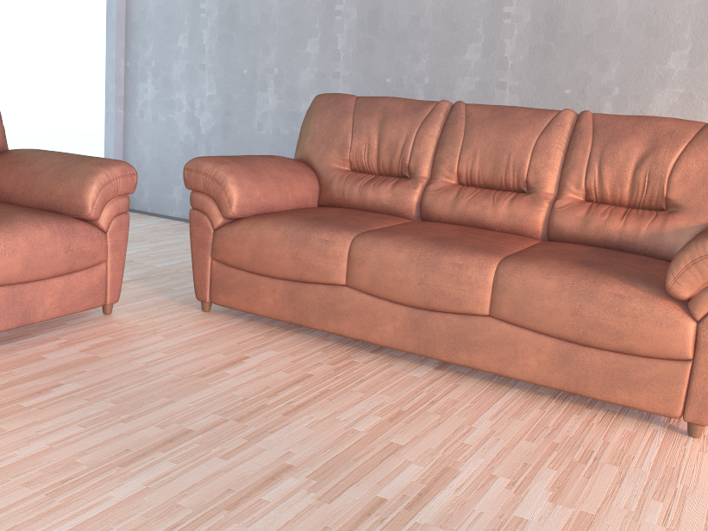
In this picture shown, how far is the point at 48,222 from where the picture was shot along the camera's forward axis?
2.72 metres

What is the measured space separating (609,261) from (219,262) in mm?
1515

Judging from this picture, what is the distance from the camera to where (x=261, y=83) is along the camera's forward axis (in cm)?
498

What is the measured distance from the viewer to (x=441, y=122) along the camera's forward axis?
3.43 m

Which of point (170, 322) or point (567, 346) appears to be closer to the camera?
point (567, 346)

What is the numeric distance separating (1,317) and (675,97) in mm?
3224

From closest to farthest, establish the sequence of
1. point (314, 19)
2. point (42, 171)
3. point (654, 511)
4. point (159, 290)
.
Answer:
point (654, 511), point (42, 171), point (159, 290), point (314, 19)

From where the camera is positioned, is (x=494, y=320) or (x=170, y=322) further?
(x=170, y=322)

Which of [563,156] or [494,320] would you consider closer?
[494,320]

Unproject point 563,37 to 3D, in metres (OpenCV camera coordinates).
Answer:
(1.09, -1.19, 4.05)

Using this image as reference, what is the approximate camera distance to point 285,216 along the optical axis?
121 inches

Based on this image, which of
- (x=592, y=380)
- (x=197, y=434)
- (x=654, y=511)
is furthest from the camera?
(x=592, y=380)

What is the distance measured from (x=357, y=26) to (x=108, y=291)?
2.42 meters

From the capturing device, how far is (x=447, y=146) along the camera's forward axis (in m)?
3.35

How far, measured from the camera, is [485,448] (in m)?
2.16

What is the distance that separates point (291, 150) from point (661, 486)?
342 centimetres

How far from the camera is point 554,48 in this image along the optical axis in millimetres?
4082

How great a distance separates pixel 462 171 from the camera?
3310 mm

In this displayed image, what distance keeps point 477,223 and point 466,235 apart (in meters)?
0.27

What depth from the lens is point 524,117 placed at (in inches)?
128

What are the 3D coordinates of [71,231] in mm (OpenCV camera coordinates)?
(-1042, -126, 2789)

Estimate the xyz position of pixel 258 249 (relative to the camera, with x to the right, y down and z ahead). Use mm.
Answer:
(-377, -63, 3001)

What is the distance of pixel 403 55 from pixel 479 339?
237 centimetres
